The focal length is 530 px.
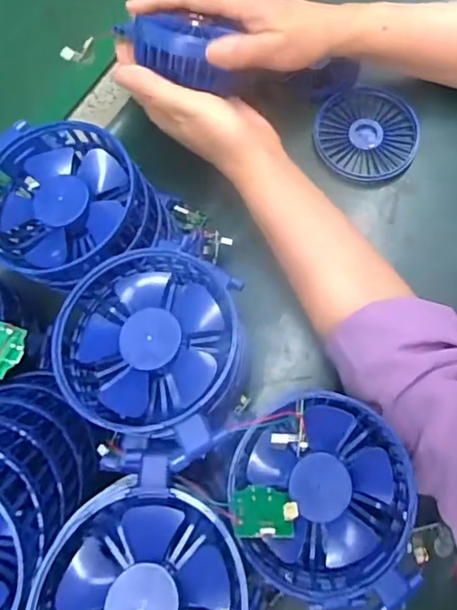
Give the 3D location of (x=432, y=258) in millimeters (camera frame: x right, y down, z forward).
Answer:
(168, -43, 419)

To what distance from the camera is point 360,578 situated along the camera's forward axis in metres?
0.28

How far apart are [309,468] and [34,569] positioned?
0.13 m

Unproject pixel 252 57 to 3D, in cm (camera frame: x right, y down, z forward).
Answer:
(1.8, -18.0, 35.2)

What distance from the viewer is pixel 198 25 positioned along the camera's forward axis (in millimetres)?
361

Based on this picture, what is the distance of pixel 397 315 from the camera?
0.34m

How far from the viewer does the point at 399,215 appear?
42.9 centimetres

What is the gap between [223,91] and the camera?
0.42m

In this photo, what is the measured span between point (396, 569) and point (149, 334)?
162 mm

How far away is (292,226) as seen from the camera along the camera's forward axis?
13.75 inches

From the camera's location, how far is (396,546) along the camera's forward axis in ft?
0.91

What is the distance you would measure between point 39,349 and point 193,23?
252 millimetres

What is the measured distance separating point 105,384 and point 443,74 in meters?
0.34

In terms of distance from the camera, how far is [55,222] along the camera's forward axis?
0.30 meters

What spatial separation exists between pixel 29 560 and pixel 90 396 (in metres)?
0.07

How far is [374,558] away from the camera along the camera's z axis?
0.913 ft

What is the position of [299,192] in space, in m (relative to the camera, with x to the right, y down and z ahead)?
(0.051, -0.083, 0.358)
